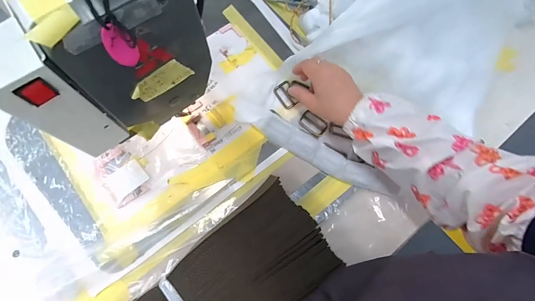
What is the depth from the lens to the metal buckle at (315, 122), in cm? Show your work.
Edge pixels: (300, 116), (325, 131)
Real size parallel to the image plane ≈ 4.5 cm
Size in the image = √((325 - 300)² + (131 - 116)²) = 29 px
Focal length ≈ 280 px
Depth = focal length × real size / size in the image = 280 × 4.5 / 29 = 43.4 cm
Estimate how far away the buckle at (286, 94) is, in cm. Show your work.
Edge pixels: (278, 84), (293, 107)
Real size parallel to the image plane ≈ 4.3 cm
Size in the image = √((293 - 278)² + (107 - 84)²) = 27 px
Depth = focal length × real size / size in the image = 280 × 4.3 / 27 = 44.6 cm
